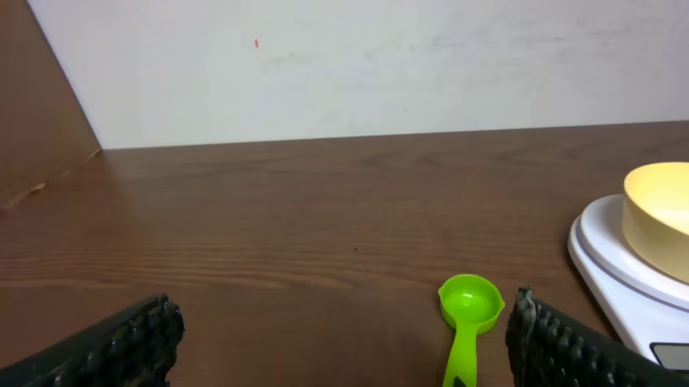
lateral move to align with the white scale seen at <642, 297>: 21.9 cm to the right.
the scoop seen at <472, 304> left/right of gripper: Right.
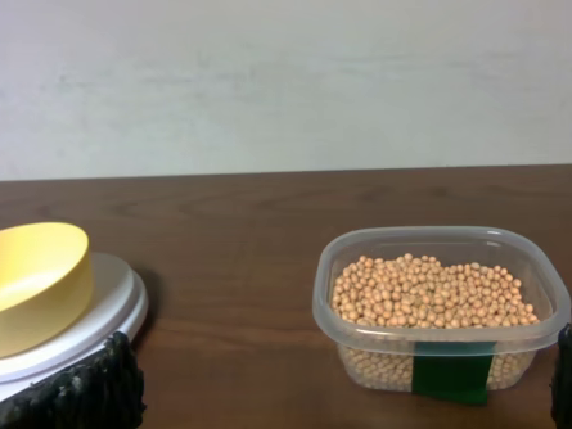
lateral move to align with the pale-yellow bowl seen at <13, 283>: 26.5 cm to the left.
